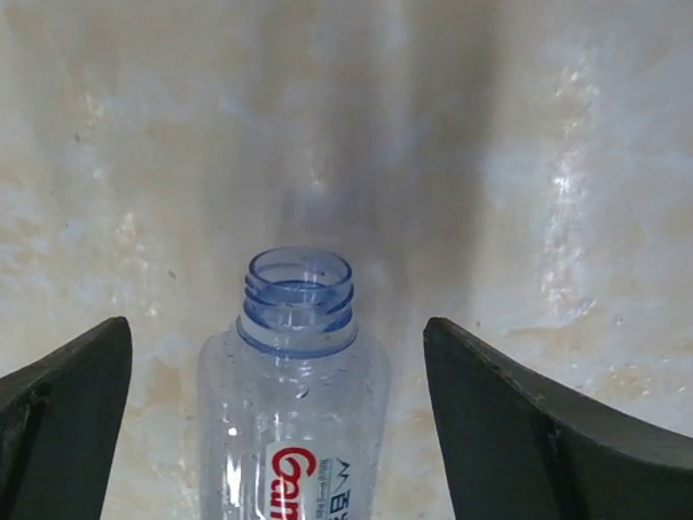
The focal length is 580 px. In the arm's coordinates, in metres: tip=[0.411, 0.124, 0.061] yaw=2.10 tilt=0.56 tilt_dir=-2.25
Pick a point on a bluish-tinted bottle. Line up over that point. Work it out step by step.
Bluish-tinted bottle: pixel (294, 373)
Going straight down, the gripper lands at: (286, 308)
Error right in the image ≈ 0.004 m
Error up in the image ≈ -0.016 m
Image right, in the arm's axes = (cos(yaw), sin(yaw)) = (cos(2.10), sin(2.10)) = (-0.505, 0.863)
Image up, in the arm's axes = (-sin(yaw), cos(yaw)) = (-0.863, -0.505)
Move = error right × image right + error up × image up = 0.004 × (-0.505, 0.863) + (-0.016) × (-0.863, -0.505) = (0.012, 0.012) m
Target = tip + move = (0.411, 0.124) + (0.012, 0.012) = (0.423, 0.136) m
Distance to move = √(0.012² + 0.012²) = 0.017 m
Lined up already (within 0.02 m)? 0.017 < 0.02, so yes
